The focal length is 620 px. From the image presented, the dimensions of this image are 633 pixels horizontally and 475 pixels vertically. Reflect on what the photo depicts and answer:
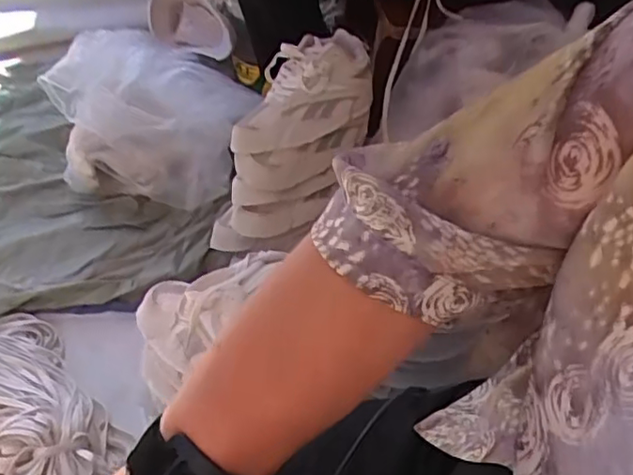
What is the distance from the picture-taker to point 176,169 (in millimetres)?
1112

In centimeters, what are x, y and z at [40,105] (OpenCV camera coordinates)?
(-60.4, -28.9, 135.4)

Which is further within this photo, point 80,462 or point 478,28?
point 478,28

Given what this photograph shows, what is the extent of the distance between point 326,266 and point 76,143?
0.926 meters

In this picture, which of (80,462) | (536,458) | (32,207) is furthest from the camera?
(32,207)

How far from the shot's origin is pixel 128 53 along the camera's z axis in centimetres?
116.1

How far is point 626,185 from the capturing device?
0.201 m

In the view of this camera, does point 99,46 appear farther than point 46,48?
No

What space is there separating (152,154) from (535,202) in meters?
0.940

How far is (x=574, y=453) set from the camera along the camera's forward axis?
212 mm

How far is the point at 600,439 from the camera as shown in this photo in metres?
0.202

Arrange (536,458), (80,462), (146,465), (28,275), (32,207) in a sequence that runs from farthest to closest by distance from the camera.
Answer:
(32,207), (28,275), (80,462), (146,465), (536,458)

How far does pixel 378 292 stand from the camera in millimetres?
262

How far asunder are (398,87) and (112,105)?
497 mm

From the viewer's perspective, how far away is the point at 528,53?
1.006 m

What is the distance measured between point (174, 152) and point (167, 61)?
18.4cm

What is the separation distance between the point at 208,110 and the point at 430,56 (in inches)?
17.43

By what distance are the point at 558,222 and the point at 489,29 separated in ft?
2.905

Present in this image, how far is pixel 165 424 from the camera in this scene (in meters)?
0.272

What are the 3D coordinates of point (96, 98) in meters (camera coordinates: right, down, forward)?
(-0.381, -0.241, 1.069)

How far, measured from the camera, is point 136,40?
1.180 meters

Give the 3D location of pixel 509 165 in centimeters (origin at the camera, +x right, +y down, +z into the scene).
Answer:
(7.2, -2.7, 23.0)
